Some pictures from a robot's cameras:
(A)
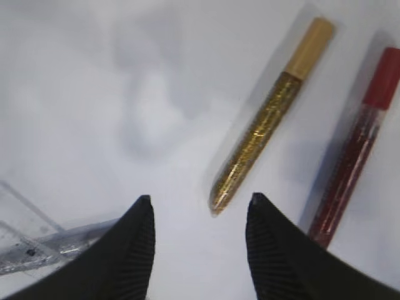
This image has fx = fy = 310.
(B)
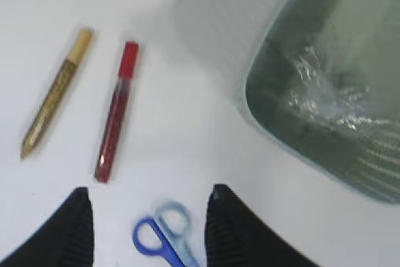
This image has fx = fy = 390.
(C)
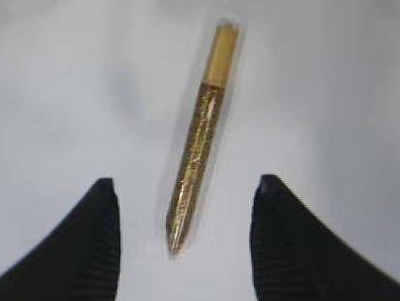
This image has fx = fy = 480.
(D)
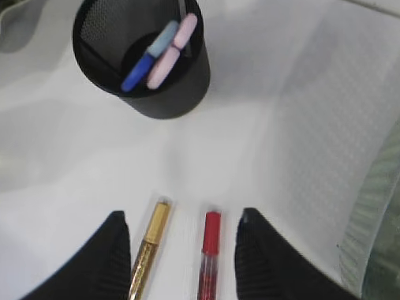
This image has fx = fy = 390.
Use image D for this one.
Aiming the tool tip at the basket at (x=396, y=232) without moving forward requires 16 centimetres to the right and 11 centimetres down.
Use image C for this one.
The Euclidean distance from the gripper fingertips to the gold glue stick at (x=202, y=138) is 14 centimetres.
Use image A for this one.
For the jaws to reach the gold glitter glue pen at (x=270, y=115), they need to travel 4 centimetres to the right, 1 centimetre up and 6 centimetres forward.
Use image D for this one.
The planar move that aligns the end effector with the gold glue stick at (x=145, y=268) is 3 centimetres to the left and 15 centimetres down.
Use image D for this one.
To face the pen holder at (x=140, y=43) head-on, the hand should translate 3 centimetres to the left and 1 centimetre up.
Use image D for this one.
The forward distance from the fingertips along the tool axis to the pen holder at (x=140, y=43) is 23 centimetres.
